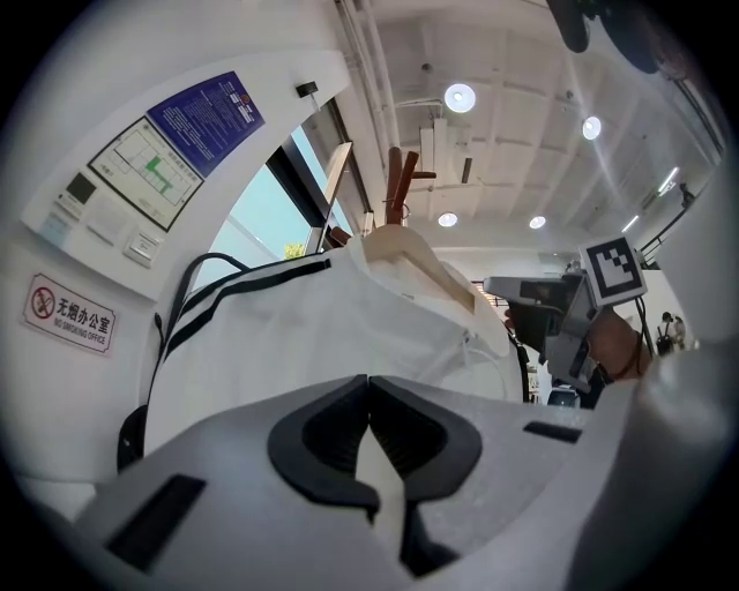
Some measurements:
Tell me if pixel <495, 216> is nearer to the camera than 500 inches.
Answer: yes
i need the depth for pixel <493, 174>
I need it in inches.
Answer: 138 inches
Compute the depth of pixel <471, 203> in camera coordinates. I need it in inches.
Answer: 181 inches
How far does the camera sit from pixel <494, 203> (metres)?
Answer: 4.40 metres
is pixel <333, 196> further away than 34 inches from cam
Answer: yes
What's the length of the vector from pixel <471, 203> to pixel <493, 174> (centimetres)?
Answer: 117 centimetres
